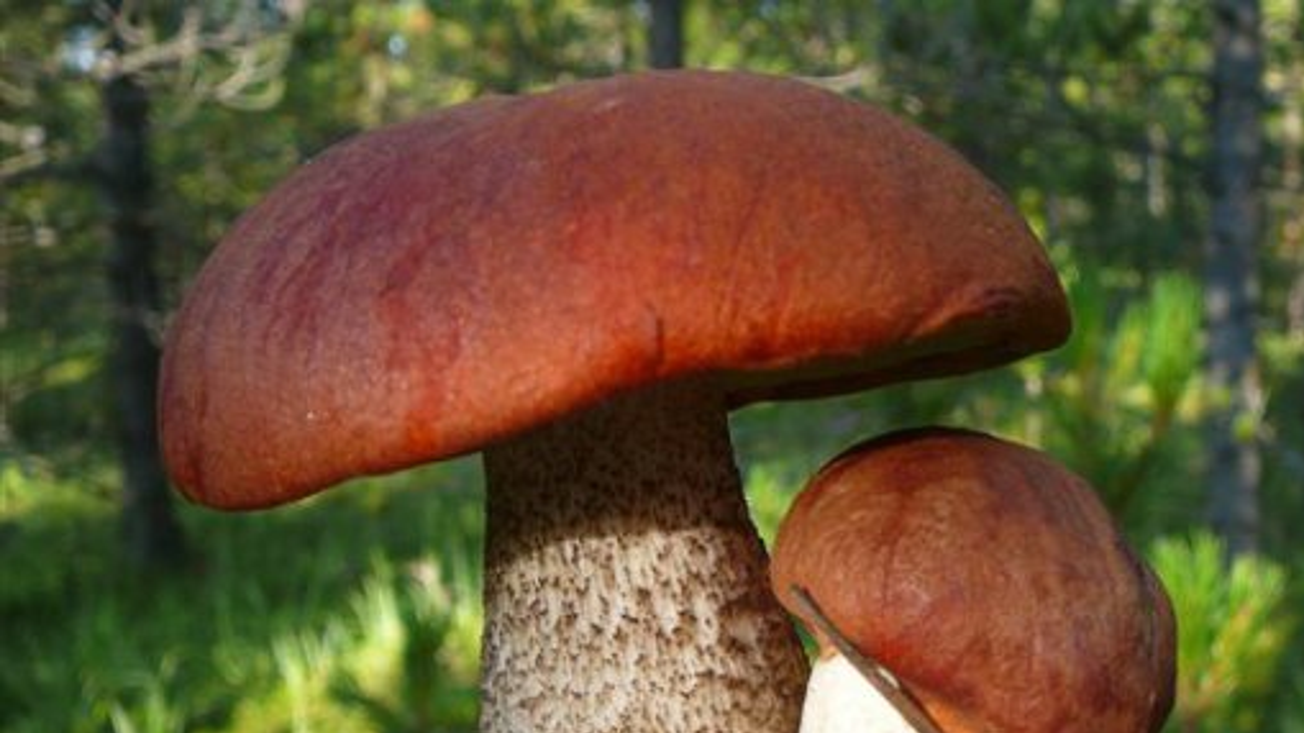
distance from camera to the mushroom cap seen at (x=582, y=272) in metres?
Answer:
0.274 meters
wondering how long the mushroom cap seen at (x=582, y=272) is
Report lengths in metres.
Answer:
0.130 meters
